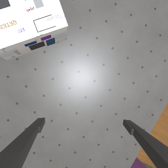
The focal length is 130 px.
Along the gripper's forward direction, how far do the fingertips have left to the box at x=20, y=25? ~6.3 cm.
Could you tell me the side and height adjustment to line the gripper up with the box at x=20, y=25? 6.8 cm to the left and 8.6 cm up.
